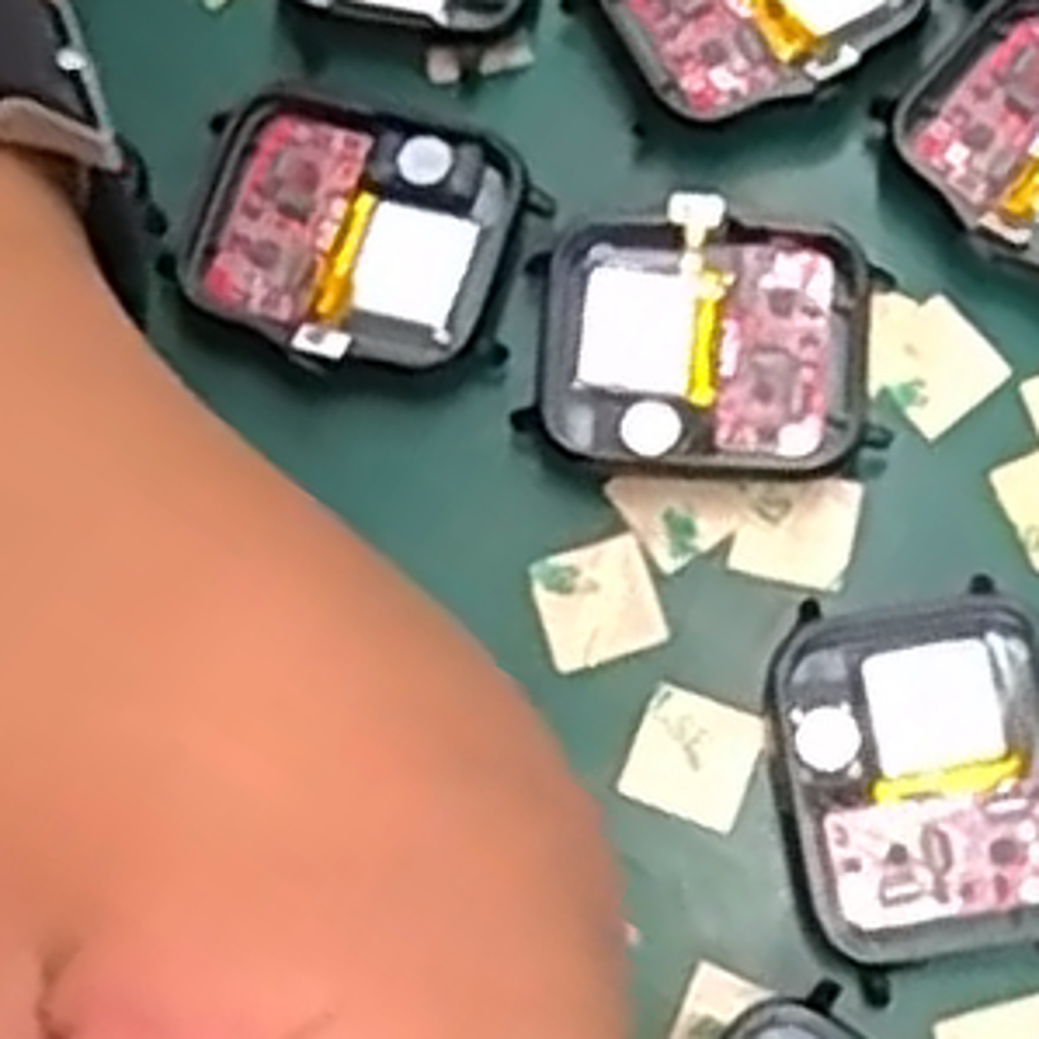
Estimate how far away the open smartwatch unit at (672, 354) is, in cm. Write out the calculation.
Edges: (538, 337), (868, 337)
True size ≈ 4.4 cm
Size in pixels = 868 - 538 = 330 px
Focal length ≈ 2170 px
Depth = focal length · true size / size in pixels = 2170 · 4.4 / 330 = 28.9 cm
